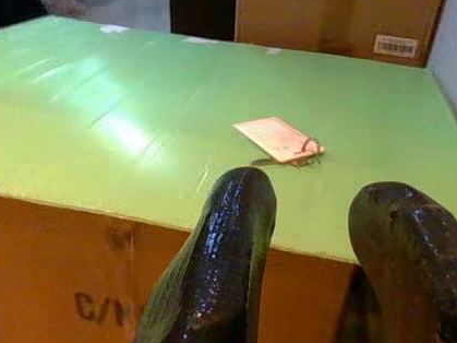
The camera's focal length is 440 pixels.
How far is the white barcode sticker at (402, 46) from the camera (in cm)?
73.0
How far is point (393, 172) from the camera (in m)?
0.397
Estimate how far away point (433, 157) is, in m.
0.431
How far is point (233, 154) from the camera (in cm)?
39.1
